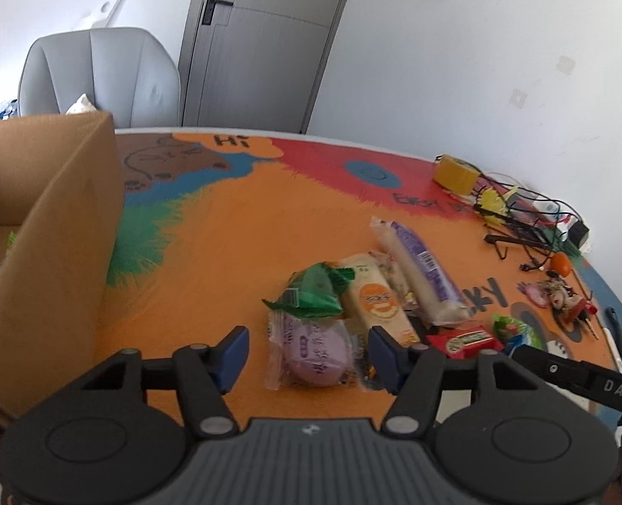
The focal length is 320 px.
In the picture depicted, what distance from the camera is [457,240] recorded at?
386 millimetres

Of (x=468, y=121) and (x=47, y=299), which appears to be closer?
(x=47, y=299)

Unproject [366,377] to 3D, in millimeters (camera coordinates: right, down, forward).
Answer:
(36, 82, 194)

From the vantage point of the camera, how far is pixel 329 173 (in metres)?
0.44

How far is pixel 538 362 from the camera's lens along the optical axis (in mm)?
156

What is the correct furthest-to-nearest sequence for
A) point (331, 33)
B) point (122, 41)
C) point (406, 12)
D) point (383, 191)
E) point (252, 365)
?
point (331, 33) → point (406, 12) → point (122, 41) → point (383, 191) → point (252, 365)

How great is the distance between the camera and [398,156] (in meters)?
0.61

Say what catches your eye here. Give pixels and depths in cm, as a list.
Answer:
- purple bun pack (314, 349): 17.3 cm
- cardboard box (53, 246): 9.6 cm

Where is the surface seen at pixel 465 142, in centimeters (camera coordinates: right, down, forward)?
(51.6, -37.1, 92.9)

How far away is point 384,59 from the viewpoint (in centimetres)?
125.5

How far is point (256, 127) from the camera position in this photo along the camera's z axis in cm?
189.9

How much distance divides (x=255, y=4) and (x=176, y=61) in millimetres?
547

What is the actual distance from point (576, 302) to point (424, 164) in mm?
415

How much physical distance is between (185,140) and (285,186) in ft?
0.57

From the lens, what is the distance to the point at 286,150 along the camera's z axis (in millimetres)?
463

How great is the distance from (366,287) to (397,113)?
1213 mm

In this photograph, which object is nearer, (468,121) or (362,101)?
(468,121)

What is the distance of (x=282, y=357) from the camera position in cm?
16.7
